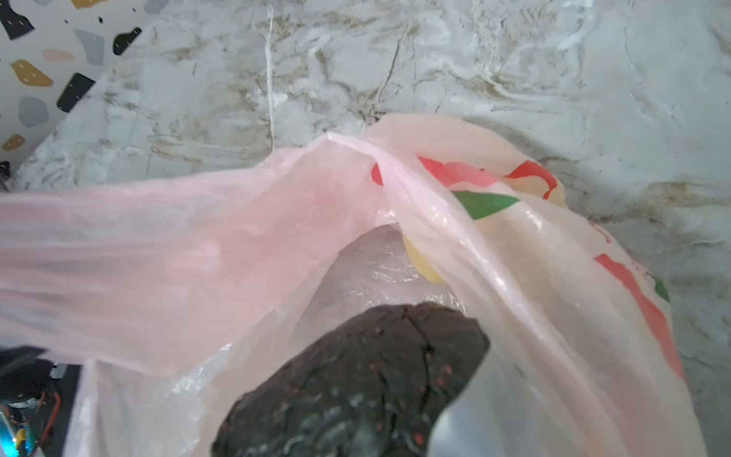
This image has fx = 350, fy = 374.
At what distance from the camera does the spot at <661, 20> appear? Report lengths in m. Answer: about 0.296 meters
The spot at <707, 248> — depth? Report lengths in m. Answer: about 0.231 meters
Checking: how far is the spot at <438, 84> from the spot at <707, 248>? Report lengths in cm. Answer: about 24.0 centimeters
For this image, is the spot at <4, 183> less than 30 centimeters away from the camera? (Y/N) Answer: N
